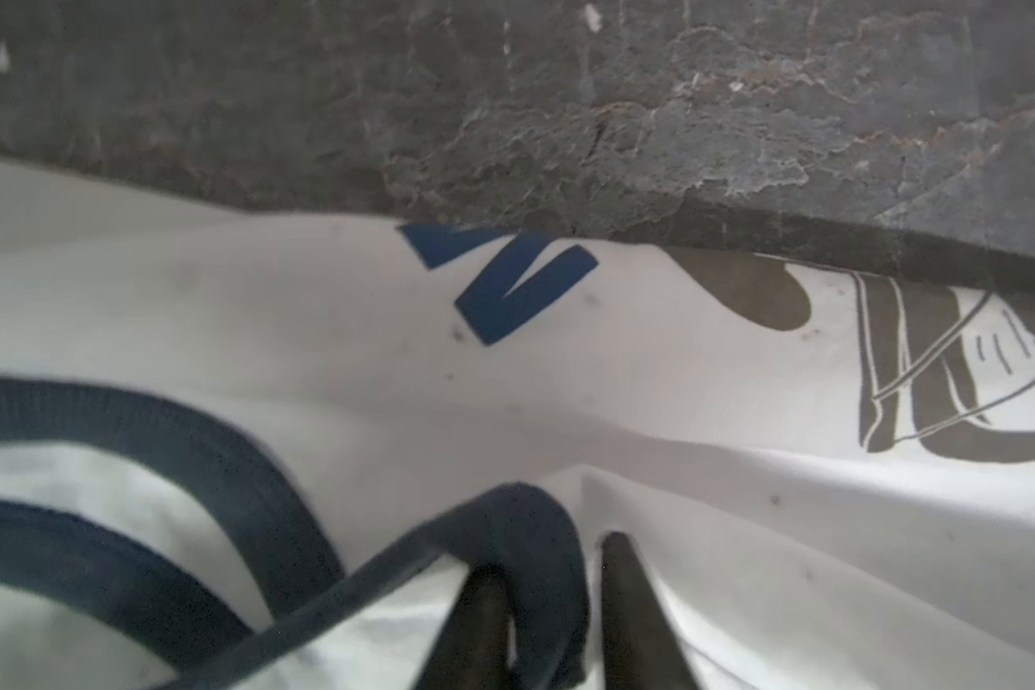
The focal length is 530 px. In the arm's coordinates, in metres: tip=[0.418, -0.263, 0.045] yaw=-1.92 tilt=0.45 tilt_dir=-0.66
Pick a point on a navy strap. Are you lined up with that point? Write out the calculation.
Navy strap: pixel (510, 529)
Where the gripper would land: (553, 582)
Offset right in the picture ≈ -0.008 m
Offset up in the picture ≈ 0.011 m
Picture right, in the arm's axes = (cos(yaw), sin(yaw)) = (cos(-1.92), sin(-1.92)) = (-0.342, -0.940)
Picture up, in the arm's axes = (-sin(yaw), cos(yaw)) = (0.940, -0.342)
Move = offset right × picture right + offset up × picture up = -0.008 × (-0.342, -0.940) + 0.011 × (0.940, -0.342) = (0.013, 0.004) m
New position = tip + move = (0.418, -0.263) + (0.013, 0.004) = (0.431, -0.259) m
Length of the move = √(0.013² + 0.004²) = 0.014 m
Lined up (within 0.02 m)? 0.014 < 0.02, so yes
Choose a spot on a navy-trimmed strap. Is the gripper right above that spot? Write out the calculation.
Navy-trimmed strap: pixel (37, 549)
Where the gripper would land: (553, 582)
Offset right in the picture ≈ -0.098 m
Offset up in the picture ≈ 0.003 m
Picture right, in the arm's axes = (cos(yaw), sin(yaw)) = (cos(-1.92), sin(-1.92)) = (-0.342, -0.940)
Picture up, in the arm's axes = (-sin(yaw), cos(yaw)) = (0.940, -0.342)
Move = offset right × picture right + offset up × picture up = -0.098 × (-0.342, -0.940) + 0.003 × (0.940, -0.342) = (0.036, 0.091) m
New position = tip + move = (0.418, -0.263) + (0.036, 0.091) = (0.454, -0.172) m
Length of the move = √(0.036² + 0.091²) = 0.098 m
Lined up (within 0.02 m)? 0.098 ≥ 0.02, so no
